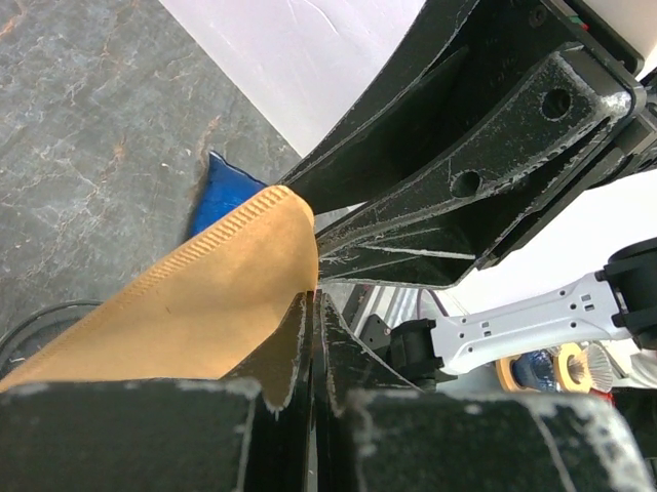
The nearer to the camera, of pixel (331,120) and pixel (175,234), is pixel (175,234).
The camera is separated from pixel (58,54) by 20.6 inches.
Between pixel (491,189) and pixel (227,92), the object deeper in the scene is pixel (227,92).
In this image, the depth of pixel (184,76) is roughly 25.7 inches.
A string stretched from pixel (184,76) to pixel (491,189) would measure 24.7 inches.
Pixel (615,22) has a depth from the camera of 4.8 inches.
